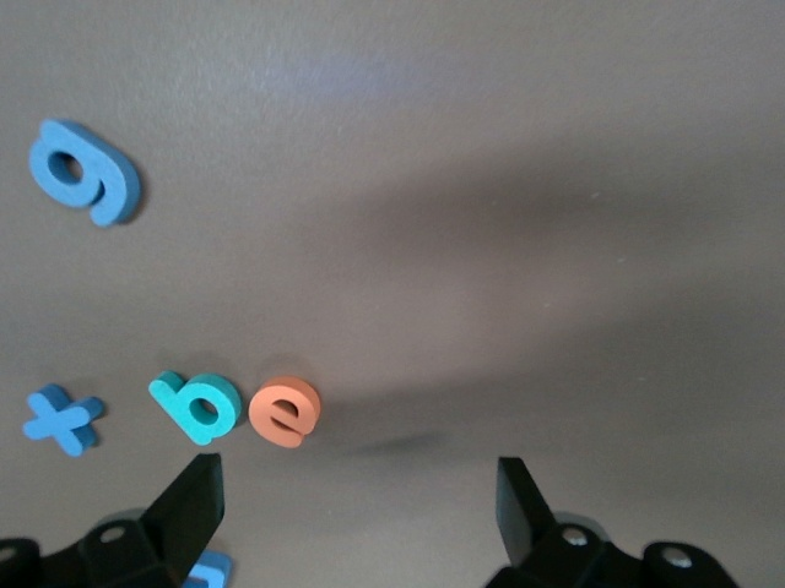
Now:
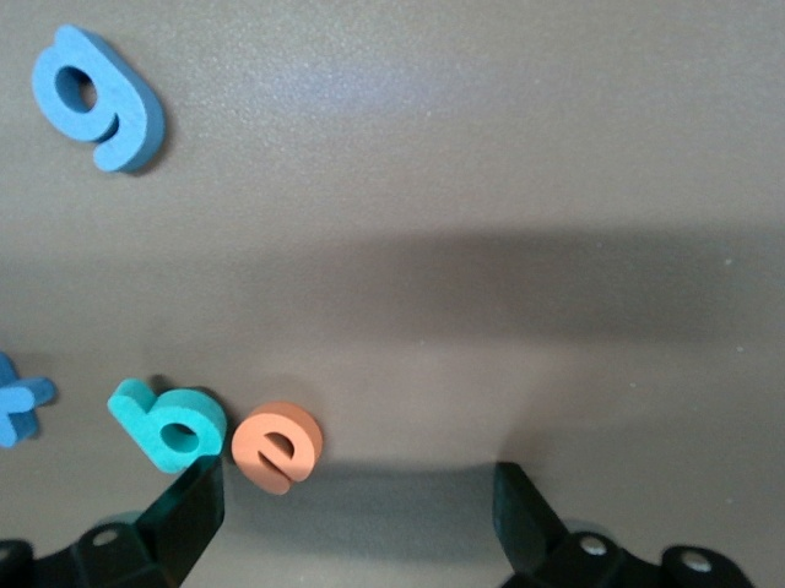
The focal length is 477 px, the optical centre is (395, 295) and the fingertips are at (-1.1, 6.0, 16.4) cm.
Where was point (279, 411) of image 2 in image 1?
[280, 382]
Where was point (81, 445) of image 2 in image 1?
[133, 442]
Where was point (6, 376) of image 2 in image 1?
[62, 401]
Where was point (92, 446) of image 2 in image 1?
[142, 441]
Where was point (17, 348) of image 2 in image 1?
[66, 378]
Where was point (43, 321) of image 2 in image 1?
[81, 352]
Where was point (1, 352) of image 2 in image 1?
[53, 383]
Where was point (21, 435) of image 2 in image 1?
[85, 445]
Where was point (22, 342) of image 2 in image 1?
[68, 372]
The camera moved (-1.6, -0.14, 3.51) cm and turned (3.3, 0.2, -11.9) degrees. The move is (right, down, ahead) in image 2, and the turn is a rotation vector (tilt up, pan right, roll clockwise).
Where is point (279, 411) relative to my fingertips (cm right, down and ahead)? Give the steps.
In image 1: (280, 382)
Lens distortion: small
With the camera's turn undone = (280, 382) rotated by (-3.3, -0.2, 11.9) degrees = (258, 384)
Shift in y = 384 - 411 = -27 px
Pixels from centre = 384 - 295 = 89 px
Depth = (focal length · move down - pixels from centre · move ahead) / shift = (477 · (-0.14) - 89 · 3.51) / (-27) = (-66.78 - 312.39) / (-27) = -379.17 / (-27) = 14.0 cm
Right of the camera = (x - centre x) · depth / focal length = (279 - 395) · 14.0 / 477 = -3.4 cm
Down from the camera = (y - centre y) · depth / focal length = (411 - 295) · 14.0 / 477 = 3.4 cm
Offset = (right, down, depth) - fingertips = (-3.4, 3.4, 14.0) - (-1.1, 6.0, 16.4) = (-2.3, -2.6, -2.4) cm
Would closing now pinch that exact spot? no
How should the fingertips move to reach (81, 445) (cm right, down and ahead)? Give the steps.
In image 1: (133, 442)
Lens distortion: small
With the camera's turn undone = (133, 442) rotated by (-3.3, -0.2, 11.9) degrees = (99, 414)
Shift in y = 414 - 445 = -31 px
Pixels from centre = 414 - 295 = 119 px
Depth = (focal length · move down - pixels from centre · move ahead) / shift = (477 · (-0.14) - 119 · 3.51) / (-31) = (-66.78 - 417.69) / (-31) = -484.47 / (-31) = 15.6 cm
Right of the camera ≈ -10.4 cm
Down from the camera ≈ 5.0 cm
Offset = (right, down, depth) - fingertips = (-10.4, 5.0, 15.6) - (-1.1, 6.0, 16.4) = (-9.3, -1.0, -0.8) cm
Would closing now pinch that exact spot? no
